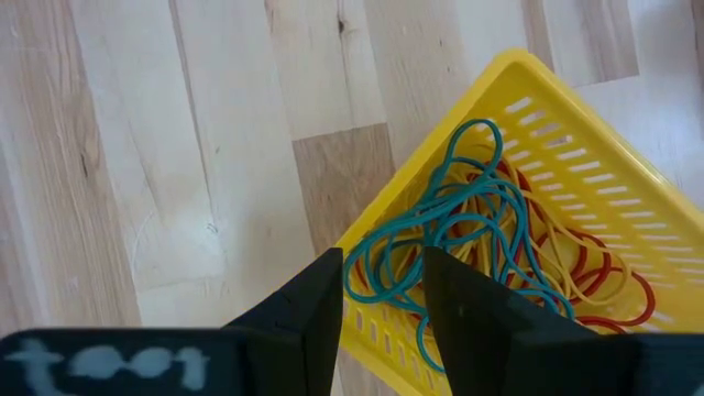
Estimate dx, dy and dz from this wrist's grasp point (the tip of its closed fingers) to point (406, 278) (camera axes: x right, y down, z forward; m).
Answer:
(0.012, 0.013, 0.039)

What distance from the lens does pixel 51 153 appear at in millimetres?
163

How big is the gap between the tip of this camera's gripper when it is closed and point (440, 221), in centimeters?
4.8

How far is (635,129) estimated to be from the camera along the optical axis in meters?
0.177

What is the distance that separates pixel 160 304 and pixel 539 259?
7.13 inches

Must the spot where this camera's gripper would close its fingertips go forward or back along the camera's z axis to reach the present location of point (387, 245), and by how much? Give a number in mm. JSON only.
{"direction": "forward", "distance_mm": 41}

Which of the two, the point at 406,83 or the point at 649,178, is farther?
the point at 406,83

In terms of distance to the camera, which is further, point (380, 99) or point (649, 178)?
point (380, 99)

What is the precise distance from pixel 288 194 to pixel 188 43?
0.276 feet

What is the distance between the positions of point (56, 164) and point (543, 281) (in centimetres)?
23.1

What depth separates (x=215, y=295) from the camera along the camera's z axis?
0.553 feet

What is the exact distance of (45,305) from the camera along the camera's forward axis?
0.165 meters

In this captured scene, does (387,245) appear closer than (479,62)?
Yes

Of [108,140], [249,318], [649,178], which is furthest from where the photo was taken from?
[108,140]

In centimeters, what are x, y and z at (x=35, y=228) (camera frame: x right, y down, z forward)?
(-14.8, 1.2, 16.3)

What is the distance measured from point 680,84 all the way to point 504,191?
0.117m

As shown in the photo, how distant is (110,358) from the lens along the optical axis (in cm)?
3.5

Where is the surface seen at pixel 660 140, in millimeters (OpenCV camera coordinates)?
(154, -31, 178)

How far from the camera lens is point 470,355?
74 millimetres

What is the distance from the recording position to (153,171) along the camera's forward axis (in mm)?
166

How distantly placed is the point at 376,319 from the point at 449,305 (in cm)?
6.8

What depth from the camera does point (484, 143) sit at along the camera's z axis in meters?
0.157

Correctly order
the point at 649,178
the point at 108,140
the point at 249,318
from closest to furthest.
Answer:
the point at 249,318
the point at 649,178
the point at 108,140

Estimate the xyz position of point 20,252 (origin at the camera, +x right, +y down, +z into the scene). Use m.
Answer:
(-0.155, 0.023, 0.163)

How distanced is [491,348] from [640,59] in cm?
18.8

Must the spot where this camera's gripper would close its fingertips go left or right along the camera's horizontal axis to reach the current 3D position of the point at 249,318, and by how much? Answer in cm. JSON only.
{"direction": "left", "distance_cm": 2.9}

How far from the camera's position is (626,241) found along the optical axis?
0.153 metres
